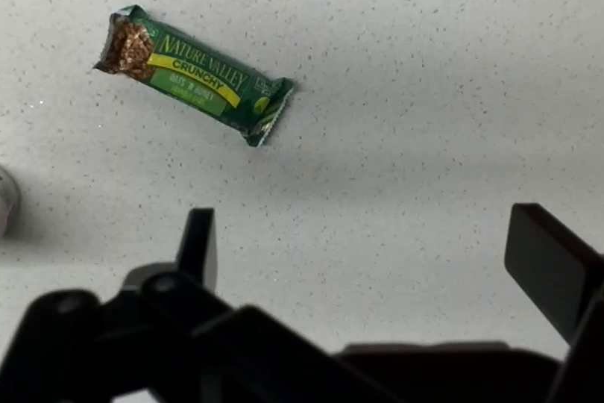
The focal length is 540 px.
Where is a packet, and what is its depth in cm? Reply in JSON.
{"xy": [194, 77], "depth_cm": 36.0}
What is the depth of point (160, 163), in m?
0.41
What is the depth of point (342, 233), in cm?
45.7
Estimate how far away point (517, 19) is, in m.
0.41
